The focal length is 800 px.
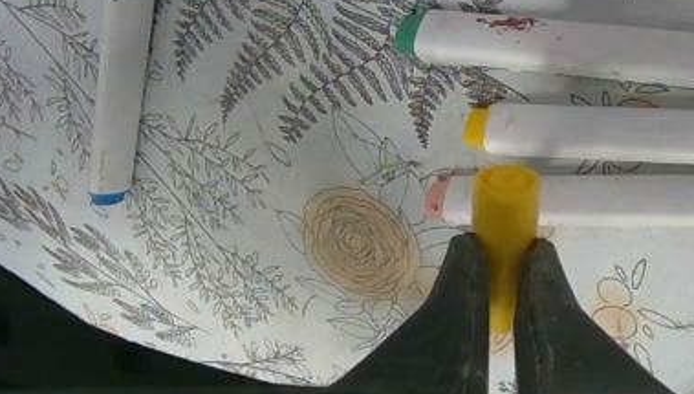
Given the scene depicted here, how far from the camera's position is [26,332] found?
6.43 inches

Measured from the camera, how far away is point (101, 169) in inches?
10.73

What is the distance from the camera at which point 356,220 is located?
0.242 meters

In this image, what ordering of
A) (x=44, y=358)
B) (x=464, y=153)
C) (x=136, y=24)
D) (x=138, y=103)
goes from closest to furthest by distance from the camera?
(x=44, y=358) → (x=464, y=153) → (x=136, y=24) → (x=138, y=103)

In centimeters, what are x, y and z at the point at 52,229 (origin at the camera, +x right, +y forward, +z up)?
(-10.7, 32.4, -1.2)

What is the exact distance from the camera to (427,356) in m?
0.089

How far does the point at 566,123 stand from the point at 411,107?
0.045 m

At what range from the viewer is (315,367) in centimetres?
28.4

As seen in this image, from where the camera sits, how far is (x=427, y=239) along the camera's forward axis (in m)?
0.231

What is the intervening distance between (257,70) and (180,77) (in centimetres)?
3.0

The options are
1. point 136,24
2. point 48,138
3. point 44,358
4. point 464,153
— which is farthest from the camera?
point 48,138

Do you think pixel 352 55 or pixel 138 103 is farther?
pixel 138 103

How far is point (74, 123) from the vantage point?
0.288 meters

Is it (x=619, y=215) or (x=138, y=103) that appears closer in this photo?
(x=619, y=215)

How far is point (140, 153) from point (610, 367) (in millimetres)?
220

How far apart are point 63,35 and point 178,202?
0.063 m

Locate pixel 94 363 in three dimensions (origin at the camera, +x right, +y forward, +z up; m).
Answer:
(-0.049, 0.175, -0.033)

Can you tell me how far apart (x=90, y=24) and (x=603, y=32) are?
163 mm

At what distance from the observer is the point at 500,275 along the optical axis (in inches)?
4.64

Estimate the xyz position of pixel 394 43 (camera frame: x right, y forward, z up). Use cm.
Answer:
(1.3, 20.5, 4.0)

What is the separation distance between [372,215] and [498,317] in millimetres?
138

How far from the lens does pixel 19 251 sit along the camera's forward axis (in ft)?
1.127

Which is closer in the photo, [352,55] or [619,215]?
[619,215]
